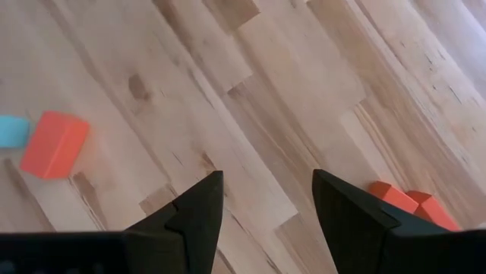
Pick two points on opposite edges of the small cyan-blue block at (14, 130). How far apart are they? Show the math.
True span: about 3.1 cm
Opposite edges: (14, 116), (14, 147)
Apparent span = 147 - 116 = 31 px
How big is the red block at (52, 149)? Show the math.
True span: about 6.4 cm
Opposite edges: (40, 177), (68, 114)
Apparent span = sqrt((68 - 40)^2 + (177 - 114)^2) = 69 px
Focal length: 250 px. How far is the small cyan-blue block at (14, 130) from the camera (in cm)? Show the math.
Distance = focal length * true span / apparent span = 250 * 3.1 / 31 = 25.0 cm
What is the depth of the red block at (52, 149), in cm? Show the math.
Distance = focal length * true span / apparent span = 250 * 6.4 / 69 = 23.2 cm
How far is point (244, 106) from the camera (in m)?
0.259
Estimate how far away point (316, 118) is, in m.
0.257
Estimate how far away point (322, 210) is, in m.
0.095
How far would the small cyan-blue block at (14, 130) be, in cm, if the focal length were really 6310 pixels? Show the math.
Distance = focal length * true span / apparent span = 6310 * 3.1 / 31 = 631.0 cm
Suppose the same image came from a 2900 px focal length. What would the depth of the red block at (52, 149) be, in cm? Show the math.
Distance = focal length * true span / apparent span = 2900 * 6.4 / 69 = 269.0 cm
